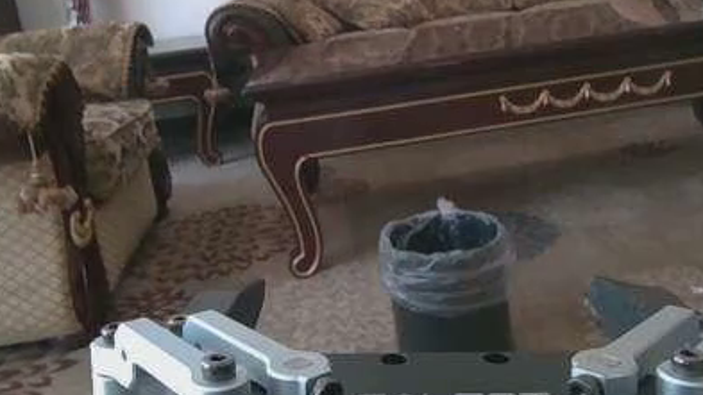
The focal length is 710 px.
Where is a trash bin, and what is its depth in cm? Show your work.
Pixel: (448, 256)
Edge pixels: (381, 277), (507, 277)
Span in the image = 507 - 381 = 126 px
Physical span ≈ 21.7 cm
Distance = focal length × physical span / span in the image = 710 × 21.7 / 126 = 122.3 cm
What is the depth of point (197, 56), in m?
2.86
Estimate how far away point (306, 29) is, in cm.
292.2
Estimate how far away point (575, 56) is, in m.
1.75
